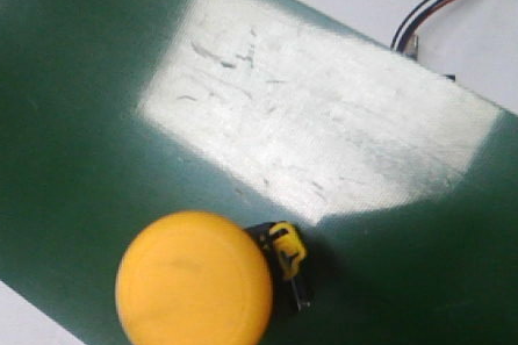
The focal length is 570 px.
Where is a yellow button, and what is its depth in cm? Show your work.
Position in the image: (193, 292)
Endpoints: (116, 293), (271, 293)
Apparent size = 271 - 116 = 155 px
True size ≈ 3.9 cm
Depth = focal length * true size / apparent size = 570 * 3.9 / 155 = 14.3 cm
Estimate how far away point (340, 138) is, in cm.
19.4
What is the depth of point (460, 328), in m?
0.185
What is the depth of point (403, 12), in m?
0.246
